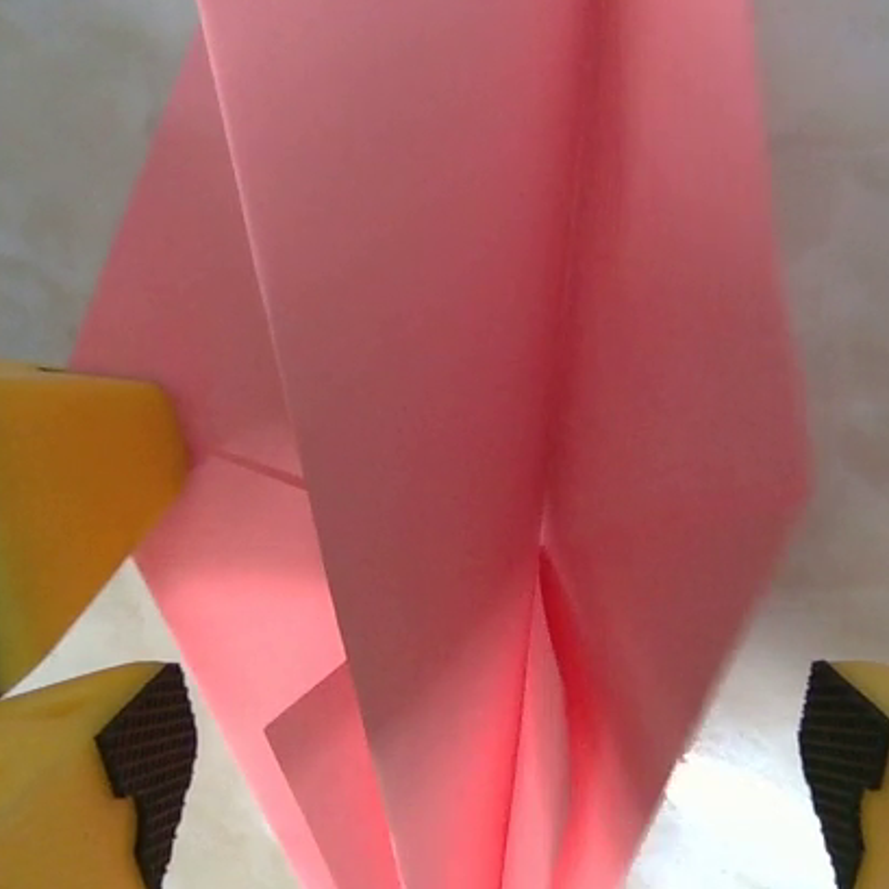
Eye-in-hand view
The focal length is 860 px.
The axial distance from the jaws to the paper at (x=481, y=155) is 0.036 m.
